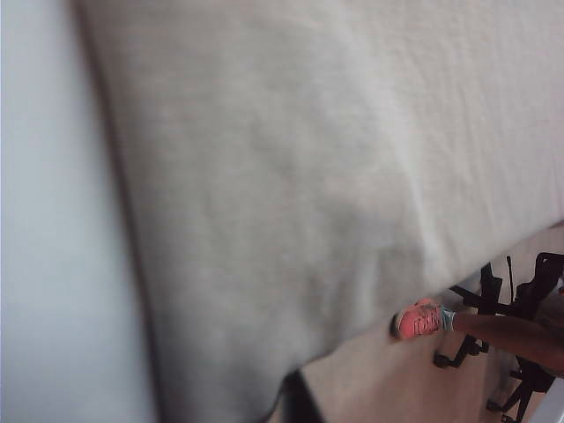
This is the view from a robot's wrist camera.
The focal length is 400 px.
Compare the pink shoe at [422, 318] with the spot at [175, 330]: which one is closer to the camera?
spot at [175, 330]
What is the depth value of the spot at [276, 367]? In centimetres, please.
8.3
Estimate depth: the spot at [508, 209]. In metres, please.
0.201
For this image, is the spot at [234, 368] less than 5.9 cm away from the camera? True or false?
False
